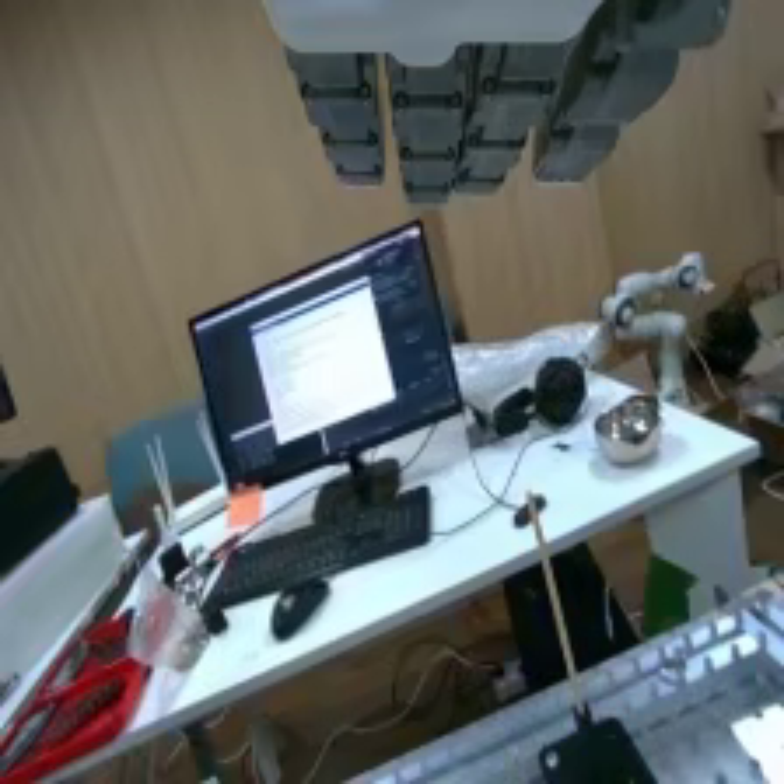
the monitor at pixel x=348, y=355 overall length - 53 cm.
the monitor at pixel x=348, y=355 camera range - 105 cm.
